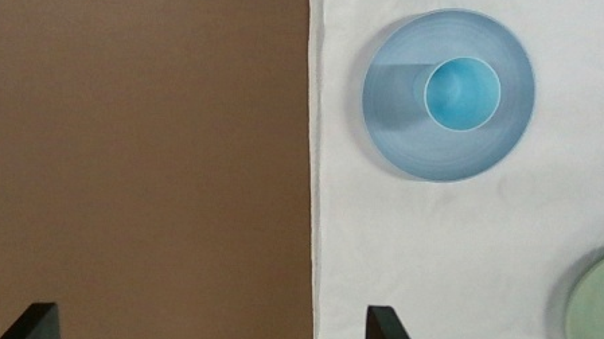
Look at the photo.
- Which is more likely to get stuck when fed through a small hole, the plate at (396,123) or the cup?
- The plate.
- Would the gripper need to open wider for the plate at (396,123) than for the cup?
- Yes.
